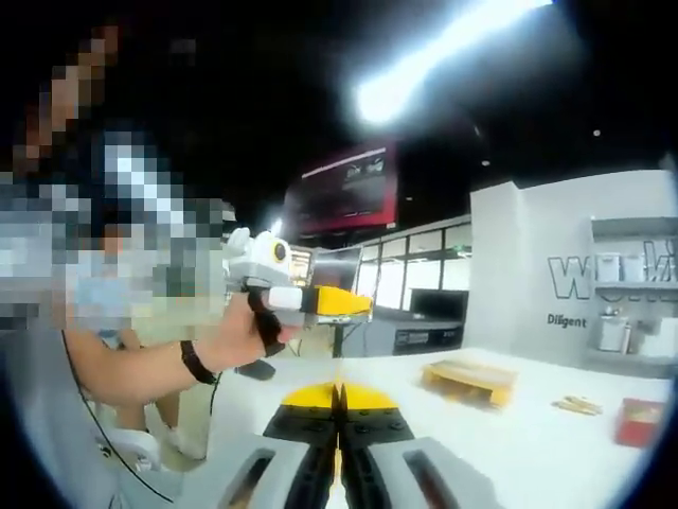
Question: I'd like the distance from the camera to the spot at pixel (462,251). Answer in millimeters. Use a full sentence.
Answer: The spot at pixel (462,251) sits 3454 mm from the camera.

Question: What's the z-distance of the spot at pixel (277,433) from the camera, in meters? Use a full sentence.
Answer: From the lens, the spot at pixel (277,433) is about 0.061 m away.

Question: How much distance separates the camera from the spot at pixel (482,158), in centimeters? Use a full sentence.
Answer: The distance between the lens and the spot at pixel (482,158) is 208.3 cm.

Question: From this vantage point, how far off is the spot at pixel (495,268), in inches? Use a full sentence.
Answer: The distance between the lens and the spot at pixel (495,268) is 89.3 in.

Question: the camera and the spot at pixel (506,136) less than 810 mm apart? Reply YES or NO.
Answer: NO

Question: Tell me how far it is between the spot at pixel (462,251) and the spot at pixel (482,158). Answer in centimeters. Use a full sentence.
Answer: The segment joining the spot at pixel (462,251) and the spot at pixel (482,158) has a length of 175.1 cm.

